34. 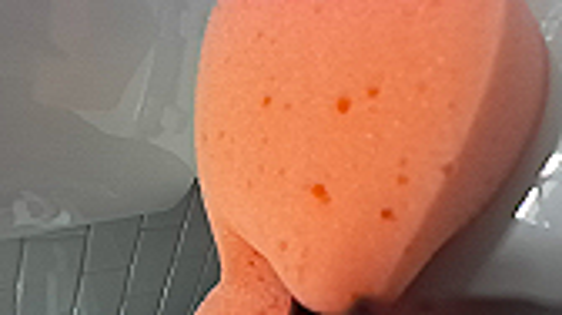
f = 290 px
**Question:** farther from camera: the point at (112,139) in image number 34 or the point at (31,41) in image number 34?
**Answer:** point at (112,139) in image number 34

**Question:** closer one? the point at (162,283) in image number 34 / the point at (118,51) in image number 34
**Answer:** point at (118,51) in image number 34

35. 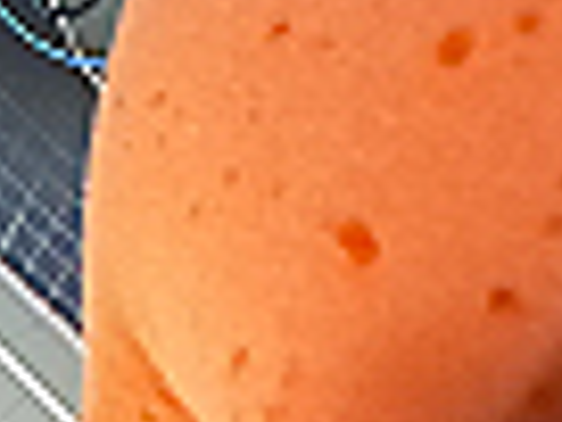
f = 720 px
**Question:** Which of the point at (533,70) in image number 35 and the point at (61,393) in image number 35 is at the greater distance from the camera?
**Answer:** point at (61,393) in image number 35

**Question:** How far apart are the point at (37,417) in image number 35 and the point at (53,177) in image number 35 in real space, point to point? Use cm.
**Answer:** 32.3

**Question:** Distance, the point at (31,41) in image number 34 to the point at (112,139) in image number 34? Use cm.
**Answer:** 8.3

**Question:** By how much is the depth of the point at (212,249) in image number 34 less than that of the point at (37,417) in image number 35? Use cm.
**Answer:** 31.1

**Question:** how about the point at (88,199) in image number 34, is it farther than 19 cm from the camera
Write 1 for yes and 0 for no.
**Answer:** 1

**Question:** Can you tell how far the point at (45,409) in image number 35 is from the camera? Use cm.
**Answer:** 95.1

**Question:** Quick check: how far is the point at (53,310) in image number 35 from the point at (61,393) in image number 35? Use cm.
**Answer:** 12.2

